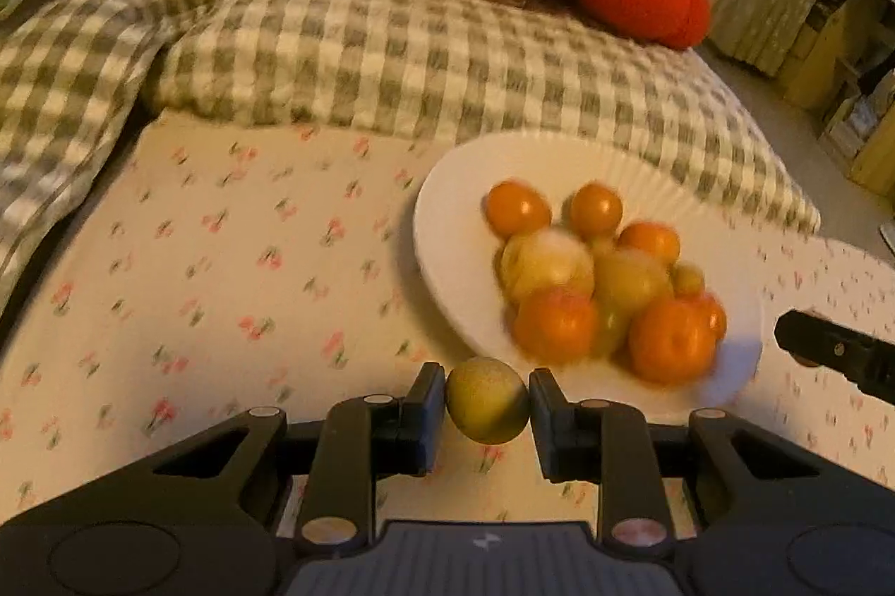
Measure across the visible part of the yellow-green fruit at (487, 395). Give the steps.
Physical span: about 2.4 cm
Endpoints: (487, 358), (487, 444)
Span in pixels = 444 - 358 = 86 px
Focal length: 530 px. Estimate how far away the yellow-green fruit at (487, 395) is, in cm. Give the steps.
Distance = focal length * physical span / span in pixels = 530 * 2.4 / 86 = 14.8 cm
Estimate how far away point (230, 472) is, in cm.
7.0
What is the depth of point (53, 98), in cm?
23.0
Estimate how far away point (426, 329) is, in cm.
27.0
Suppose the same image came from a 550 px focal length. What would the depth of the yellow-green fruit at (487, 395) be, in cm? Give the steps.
Distance = focal length * physical span / span in pixels = 550 * 2.4 / 86 = 15.3 cm
